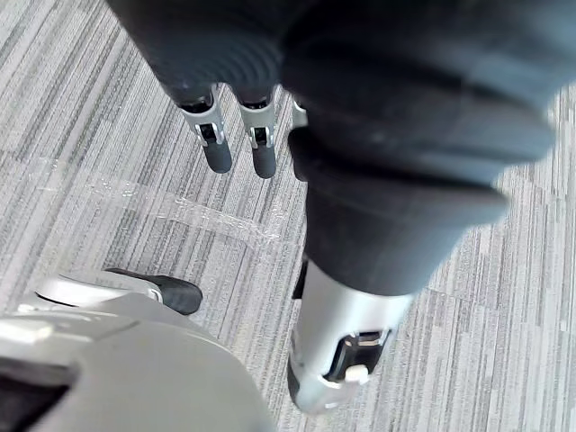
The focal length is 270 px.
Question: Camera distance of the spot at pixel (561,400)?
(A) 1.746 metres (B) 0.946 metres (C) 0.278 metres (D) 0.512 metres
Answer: (B)

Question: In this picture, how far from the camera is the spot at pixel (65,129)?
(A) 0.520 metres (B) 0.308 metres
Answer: (A)

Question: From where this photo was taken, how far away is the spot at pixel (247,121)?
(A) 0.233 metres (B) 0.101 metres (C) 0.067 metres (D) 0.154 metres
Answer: (D)

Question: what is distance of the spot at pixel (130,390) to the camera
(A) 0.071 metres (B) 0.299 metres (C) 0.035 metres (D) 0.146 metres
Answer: (D)

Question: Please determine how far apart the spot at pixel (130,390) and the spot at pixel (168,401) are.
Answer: 0.022 metres.

